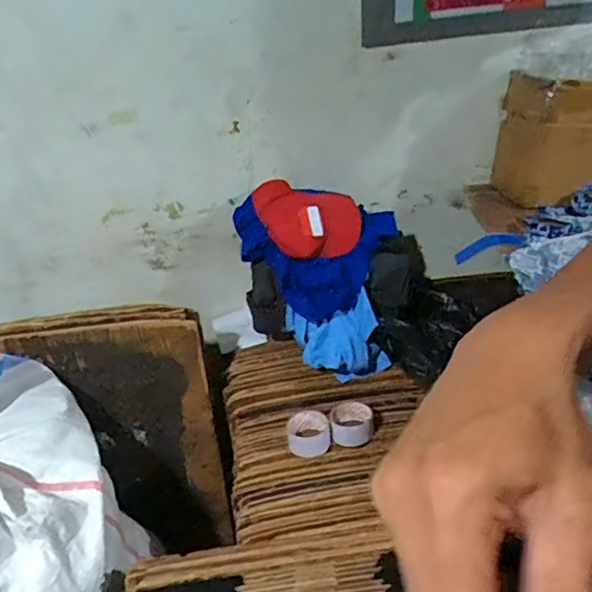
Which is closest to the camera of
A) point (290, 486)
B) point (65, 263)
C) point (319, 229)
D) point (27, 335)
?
point (290, 486)

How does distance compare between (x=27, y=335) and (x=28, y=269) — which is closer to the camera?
(x=27, y=335)

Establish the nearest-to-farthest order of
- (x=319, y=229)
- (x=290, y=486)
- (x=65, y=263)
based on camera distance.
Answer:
(x=290, y=486) < (x=319, y=229) < (x=65, y=263)

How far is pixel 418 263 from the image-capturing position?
1.57 m

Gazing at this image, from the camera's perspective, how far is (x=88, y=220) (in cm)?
141.8

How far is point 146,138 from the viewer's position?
1352mm

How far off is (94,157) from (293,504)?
906 millimetres

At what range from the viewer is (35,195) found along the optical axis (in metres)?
1.37

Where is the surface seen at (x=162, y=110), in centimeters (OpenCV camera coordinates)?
(-30.9, -43.0, 132.5)

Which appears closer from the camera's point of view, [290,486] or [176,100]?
[290,486]

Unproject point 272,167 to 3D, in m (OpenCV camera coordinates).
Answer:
(-0.058, -0.313, 1.389)

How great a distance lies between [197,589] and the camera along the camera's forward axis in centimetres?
90.0

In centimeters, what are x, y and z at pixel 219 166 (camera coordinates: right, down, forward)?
(-18.6, -31.5, 139.3)

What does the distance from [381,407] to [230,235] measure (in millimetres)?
579

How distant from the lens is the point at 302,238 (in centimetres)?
129.7

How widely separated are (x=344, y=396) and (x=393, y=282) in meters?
0.31

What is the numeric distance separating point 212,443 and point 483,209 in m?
0.82

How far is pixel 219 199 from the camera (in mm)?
1425

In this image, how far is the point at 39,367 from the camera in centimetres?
115.8

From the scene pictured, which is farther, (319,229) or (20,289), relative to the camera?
(20,289)

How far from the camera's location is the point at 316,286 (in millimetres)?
1295

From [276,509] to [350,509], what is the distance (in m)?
0.13

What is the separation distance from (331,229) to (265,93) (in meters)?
0.34
